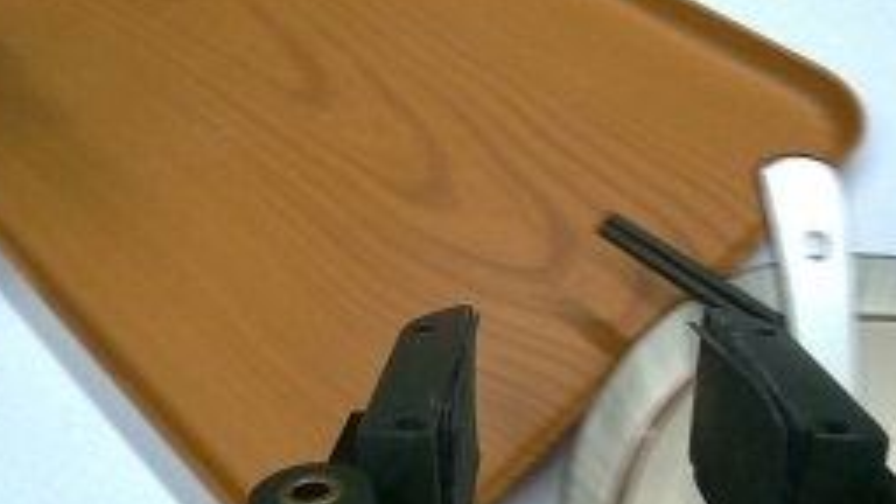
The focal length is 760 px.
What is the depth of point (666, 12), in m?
0.321
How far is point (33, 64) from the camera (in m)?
0.303
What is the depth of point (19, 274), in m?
0.245
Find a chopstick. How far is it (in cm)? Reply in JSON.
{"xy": [705, 285], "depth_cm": 20.8}
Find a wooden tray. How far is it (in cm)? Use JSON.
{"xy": [292, 131], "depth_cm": 28.5}
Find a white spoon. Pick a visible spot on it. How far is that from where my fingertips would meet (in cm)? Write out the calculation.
Where the fingertips would meet: at (580, 386), depth ~ 11.2 cm
White spoon: at (796, 180), depth ~ 15.2 cm
Ahead = object depth - fingertip depth = 15.2 - 11.2 = 4.0 cm
Right of the fingertips ~ 4.6 cm
Down from the fingertips ~ -3.9 cm
Straight-line distance = sqrt(ahead**2 + right**2 + down**2) = sqrt(4.0**2 + 4.6**2 + (-3.9)**2) = 7.2 cm
